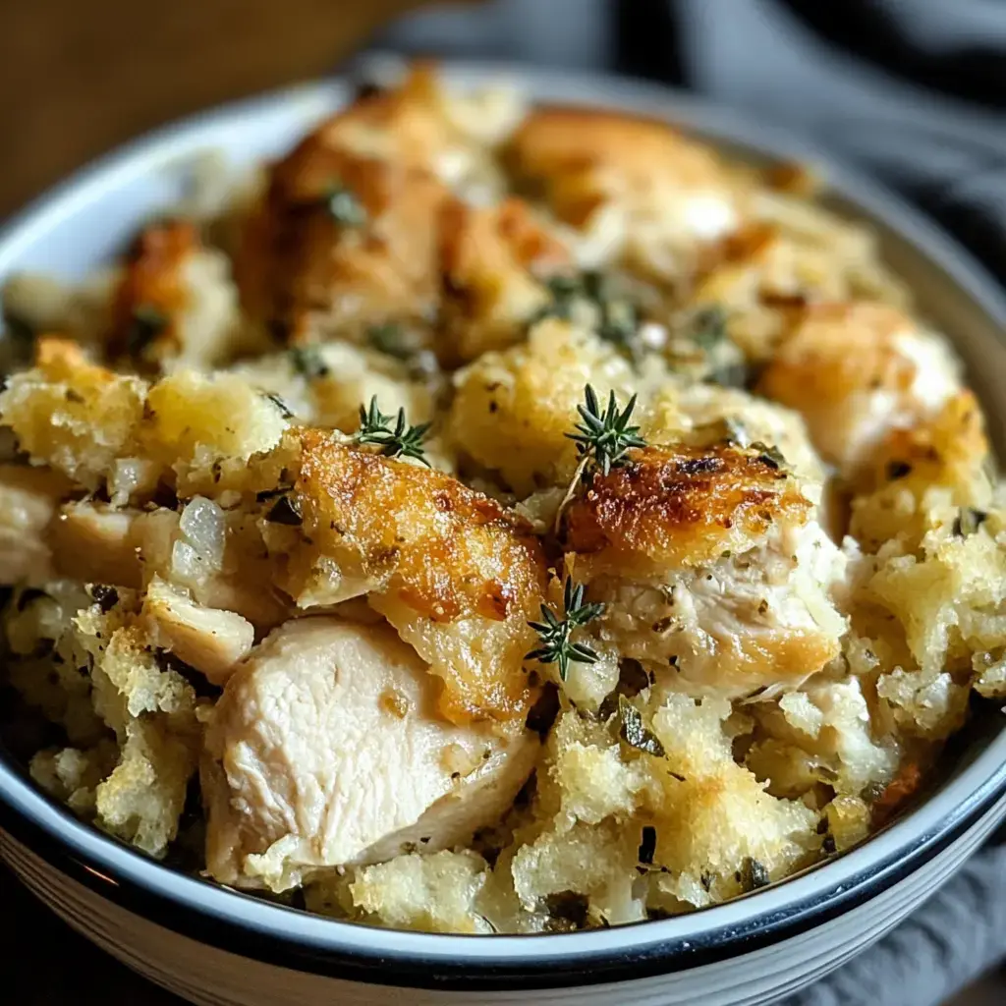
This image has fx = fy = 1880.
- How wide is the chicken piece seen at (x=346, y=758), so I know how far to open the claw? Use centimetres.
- ~4.8 centimeters
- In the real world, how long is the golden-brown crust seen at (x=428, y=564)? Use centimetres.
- ~5.0 centimeters
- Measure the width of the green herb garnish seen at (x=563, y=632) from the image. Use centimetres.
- ~1.1 centimeters
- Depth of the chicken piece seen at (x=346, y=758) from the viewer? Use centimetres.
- ~26.7 centimeters
